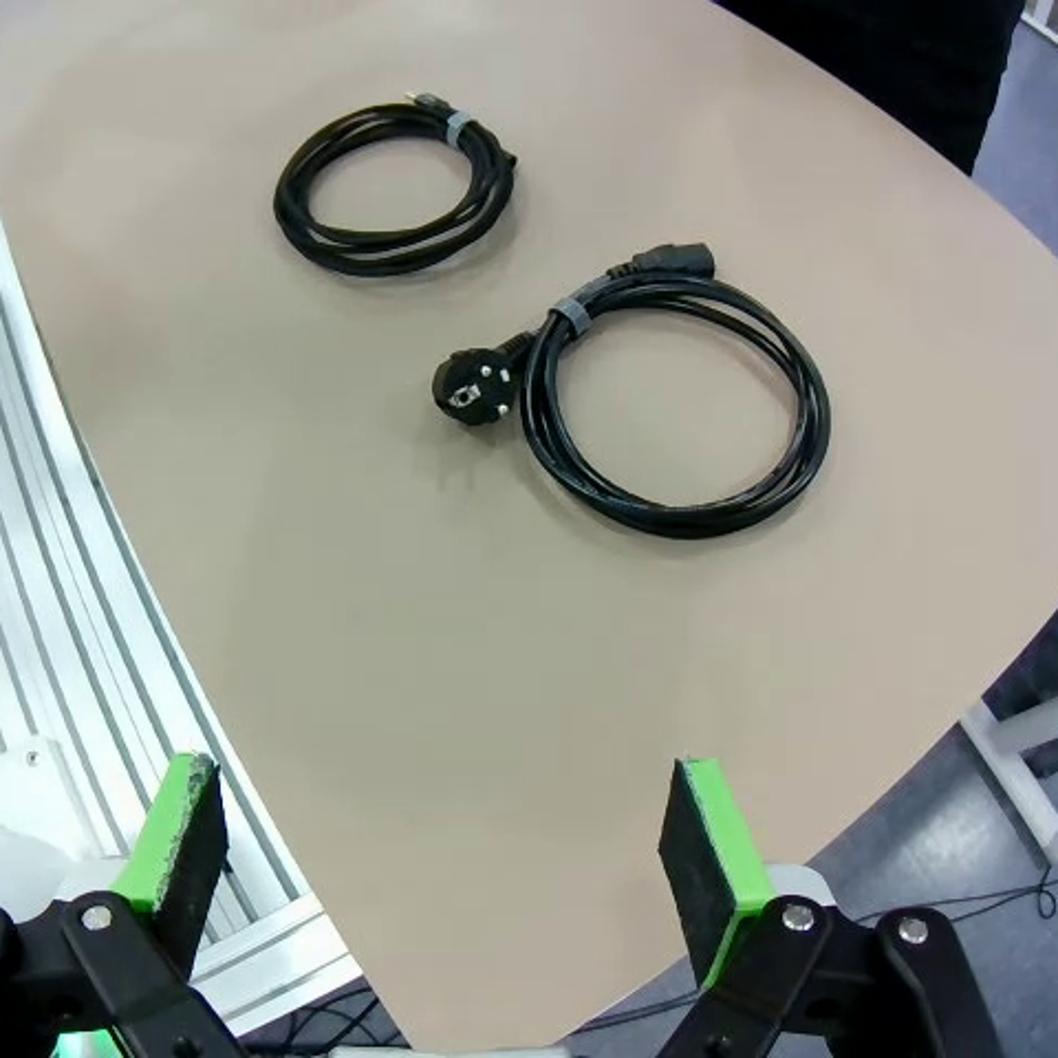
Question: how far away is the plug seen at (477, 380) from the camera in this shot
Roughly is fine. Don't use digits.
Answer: three hundred seventy-six millimetres

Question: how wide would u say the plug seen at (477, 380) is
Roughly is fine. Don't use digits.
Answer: forty-three millimetres

